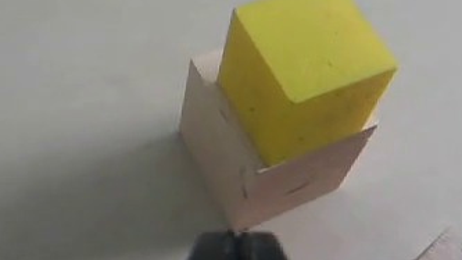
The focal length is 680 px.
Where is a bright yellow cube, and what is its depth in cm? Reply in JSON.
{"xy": [308, 70], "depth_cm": 31.5}
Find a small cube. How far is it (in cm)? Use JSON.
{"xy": [253, 191], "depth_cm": 36.8}
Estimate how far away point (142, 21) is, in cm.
49.6
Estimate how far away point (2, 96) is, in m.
0.444
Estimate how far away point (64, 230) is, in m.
0.400
